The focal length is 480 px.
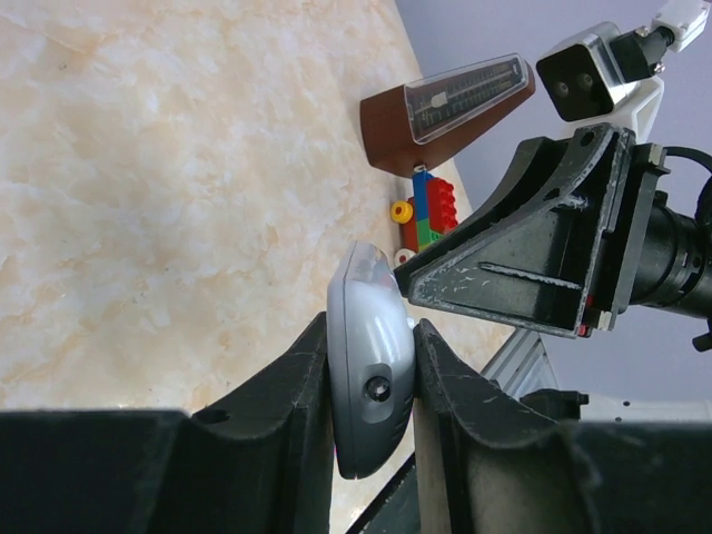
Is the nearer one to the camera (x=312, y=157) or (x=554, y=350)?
(x=312, y=157)

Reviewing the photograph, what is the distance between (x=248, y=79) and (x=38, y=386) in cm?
33.2

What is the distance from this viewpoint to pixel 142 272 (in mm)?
357

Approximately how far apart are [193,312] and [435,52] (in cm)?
64.8

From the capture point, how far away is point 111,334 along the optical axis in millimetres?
330

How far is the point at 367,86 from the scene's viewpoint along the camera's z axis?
643mm

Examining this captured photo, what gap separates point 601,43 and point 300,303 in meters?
0.323

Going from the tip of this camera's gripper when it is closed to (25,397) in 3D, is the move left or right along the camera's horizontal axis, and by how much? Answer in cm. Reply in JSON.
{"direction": "left", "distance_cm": 20.0}

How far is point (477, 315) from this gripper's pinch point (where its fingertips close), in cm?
8.6

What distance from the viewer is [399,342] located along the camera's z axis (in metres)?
0.106

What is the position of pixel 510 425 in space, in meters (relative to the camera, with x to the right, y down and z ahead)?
(0.023, 0.024, 0.071)

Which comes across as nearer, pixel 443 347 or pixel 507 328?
pixel 443 347

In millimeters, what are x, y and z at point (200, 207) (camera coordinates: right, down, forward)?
(-129, -50, 406)

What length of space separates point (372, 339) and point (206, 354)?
30.3cm

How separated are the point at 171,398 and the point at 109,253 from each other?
0.369 ft

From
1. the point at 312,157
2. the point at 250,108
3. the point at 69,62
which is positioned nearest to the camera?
the point at 69,62

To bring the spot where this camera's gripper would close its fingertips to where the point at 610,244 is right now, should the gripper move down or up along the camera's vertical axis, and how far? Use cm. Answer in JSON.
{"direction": "up", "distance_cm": 3.0}

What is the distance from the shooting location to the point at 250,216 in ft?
1.453

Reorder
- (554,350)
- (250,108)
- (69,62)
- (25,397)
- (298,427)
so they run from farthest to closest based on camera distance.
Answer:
(554,350) > (250,108) > (69,62) > (25,397) > (298,427)

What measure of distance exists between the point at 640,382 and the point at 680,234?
65.2 centimetres

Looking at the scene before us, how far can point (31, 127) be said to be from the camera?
1.063ft

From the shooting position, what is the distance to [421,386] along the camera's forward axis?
0.105 m

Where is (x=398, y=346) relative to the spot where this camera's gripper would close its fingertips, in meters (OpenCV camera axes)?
(0.004, -0.002, -0.043)

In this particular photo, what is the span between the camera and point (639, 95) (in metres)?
0.240

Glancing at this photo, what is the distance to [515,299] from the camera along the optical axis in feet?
0.732

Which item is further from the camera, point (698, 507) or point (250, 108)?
point (250, 108)

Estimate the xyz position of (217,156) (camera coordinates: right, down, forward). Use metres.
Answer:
(-0.123, -0.099, 0.432)
